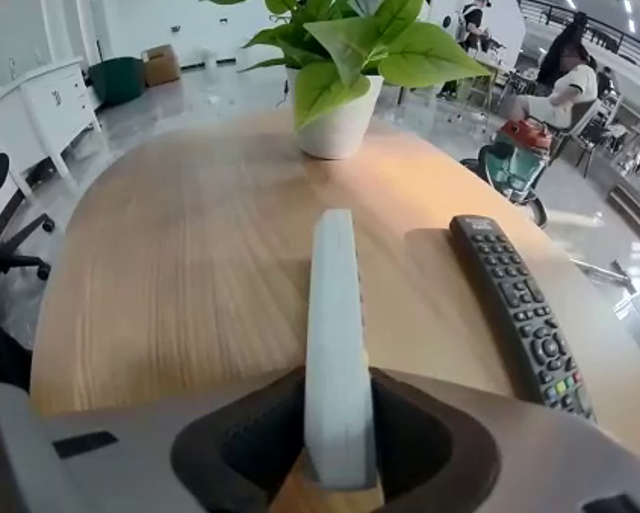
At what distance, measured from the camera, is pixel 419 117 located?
185.5cm

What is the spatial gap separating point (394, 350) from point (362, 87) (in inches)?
7.62

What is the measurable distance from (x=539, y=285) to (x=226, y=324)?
257 mm

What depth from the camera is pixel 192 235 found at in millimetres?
176

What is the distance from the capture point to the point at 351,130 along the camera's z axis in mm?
235

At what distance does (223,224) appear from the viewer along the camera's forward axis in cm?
18.4

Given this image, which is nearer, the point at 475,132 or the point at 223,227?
the point at 223,227

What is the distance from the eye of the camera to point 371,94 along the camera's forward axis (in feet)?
0.673

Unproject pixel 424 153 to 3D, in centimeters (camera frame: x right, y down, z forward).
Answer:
(15.0, -15.0, 29.4)

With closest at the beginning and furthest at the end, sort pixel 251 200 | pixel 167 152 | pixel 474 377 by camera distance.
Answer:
pixel 474 377
pixel 251 200
pixel 167 152

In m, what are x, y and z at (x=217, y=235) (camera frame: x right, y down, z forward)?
(-0.083, -0.017, 0.176)

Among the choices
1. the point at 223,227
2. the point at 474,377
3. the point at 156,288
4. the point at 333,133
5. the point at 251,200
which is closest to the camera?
the point at 474,377

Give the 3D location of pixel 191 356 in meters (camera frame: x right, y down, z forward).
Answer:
(-0.075, 0.057, 0.117)

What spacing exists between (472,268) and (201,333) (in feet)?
0.665

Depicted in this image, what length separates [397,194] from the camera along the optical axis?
0.222m

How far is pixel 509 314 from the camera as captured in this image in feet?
0.387

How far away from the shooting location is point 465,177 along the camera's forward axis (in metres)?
0.260

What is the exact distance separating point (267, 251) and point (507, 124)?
1.387 metres

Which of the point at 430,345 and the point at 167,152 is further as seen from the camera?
the point at 167,152

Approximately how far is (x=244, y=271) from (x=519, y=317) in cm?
18.7

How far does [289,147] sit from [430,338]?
0.875 ft

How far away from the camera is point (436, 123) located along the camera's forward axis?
1.797 m

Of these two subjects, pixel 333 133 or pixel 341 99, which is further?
pixel 333 133
